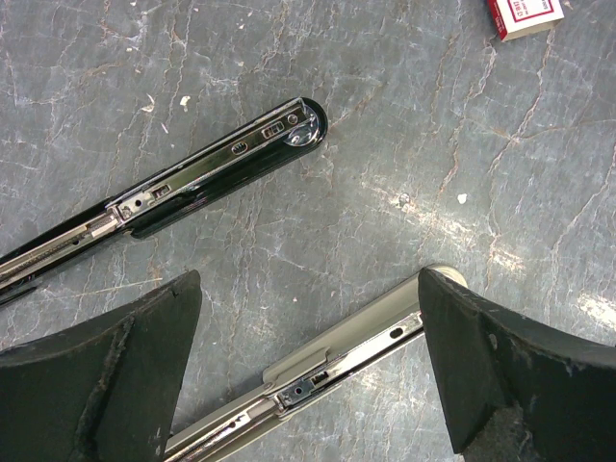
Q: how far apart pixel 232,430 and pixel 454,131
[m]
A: 0.250 m.
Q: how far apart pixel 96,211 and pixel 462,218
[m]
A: 0.243 m.
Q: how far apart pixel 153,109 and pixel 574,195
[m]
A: 0.302 m.
